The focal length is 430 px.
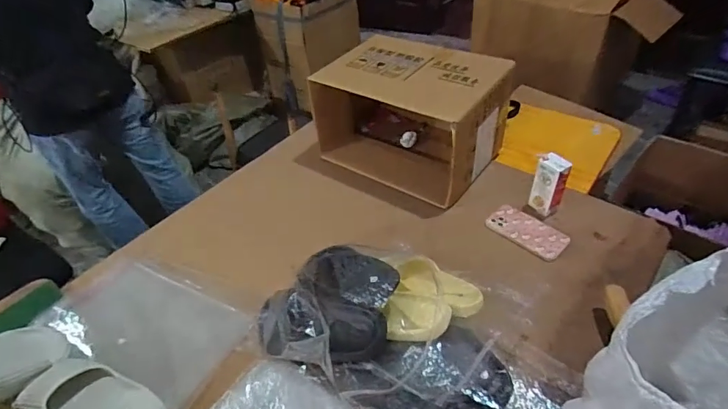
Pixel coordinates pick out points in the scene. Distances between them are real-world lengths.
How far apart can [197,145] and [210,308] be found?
1291mm

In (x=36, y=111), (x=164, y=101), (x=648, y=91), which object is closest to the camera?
(x=36, y=111)

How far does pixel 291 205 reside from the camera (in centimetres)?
115.2

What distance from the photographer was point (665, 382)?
572 mm

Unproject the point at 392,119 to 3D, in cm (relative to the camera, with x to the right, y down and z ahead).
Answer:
(7.7, -23.0, 115.6)

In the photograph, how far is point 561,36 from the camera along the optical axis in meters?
1.669

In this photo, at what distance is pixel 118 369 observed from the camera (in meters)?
0.750

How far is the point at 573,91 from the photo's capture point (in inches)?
67.44

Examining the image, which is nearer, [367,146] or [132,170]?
[367,146]

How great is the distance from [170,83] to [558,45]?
172.7cm

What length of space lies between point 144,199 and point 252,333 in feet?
3.349

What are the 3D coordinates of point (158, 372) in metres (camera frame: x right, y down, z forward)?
(-0.361, 0.296, 0.749)

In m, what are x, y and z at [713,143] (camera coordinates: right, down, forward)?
(1.110, -0.195, 1.351)

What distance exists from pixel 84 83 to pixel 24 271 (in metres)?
0.594

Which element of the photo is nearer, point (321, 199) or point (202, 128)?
point (321, 199)

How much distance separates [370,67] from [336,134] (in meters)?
0.191

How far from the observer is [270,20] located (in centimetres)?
195.2

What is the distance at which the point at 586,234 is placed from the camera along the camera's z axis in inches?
32.73

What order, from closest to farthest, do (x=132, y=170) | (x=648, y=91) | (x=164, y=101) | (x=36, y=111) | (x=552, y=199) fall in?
(x=552, y=199)
(x=36, y=111)
(x=132, y=170)
(x=648, y=91)
(x=164, y=101)

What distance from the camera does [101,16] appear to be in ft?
5.773

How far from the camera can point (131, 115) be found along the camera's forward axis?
1.370m

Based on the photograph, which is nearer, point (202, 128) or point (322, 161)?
point (322, 161)

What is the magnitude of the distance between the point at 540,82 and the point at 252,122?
1346 millimetres
